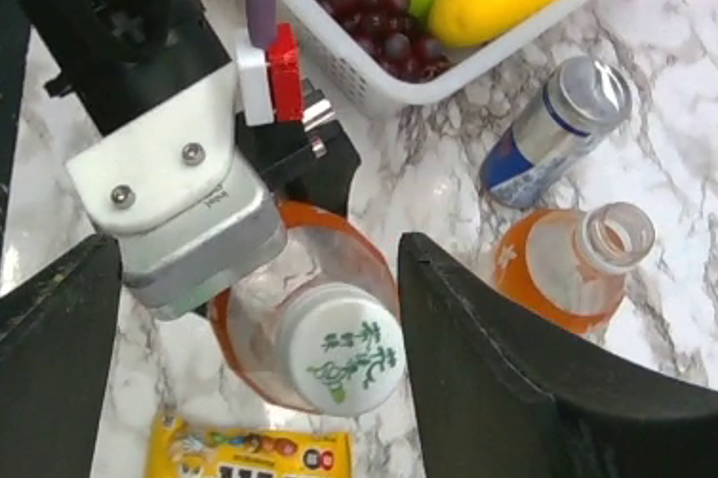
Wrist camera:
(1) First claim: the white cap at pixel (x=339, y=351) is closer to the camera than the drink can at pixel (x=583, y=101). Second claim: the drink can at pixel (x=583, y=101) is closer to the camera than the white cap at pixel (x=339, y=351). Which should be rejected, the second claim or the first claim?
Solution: The second claim.
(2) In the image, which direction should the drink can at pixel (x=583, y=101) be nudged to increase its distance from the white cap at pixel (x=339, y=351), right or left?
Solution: Right.
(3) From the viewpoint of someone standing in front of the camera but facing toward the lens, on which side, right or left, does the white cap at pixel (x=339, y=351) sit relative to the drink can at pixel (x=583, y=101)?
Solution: Right.
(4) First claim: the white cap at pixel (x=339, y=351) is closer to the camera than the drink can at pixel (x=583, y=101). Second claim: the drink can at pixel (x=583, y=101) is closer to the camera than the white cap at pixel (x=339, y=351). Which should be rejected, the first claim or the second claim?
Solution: The second claim.
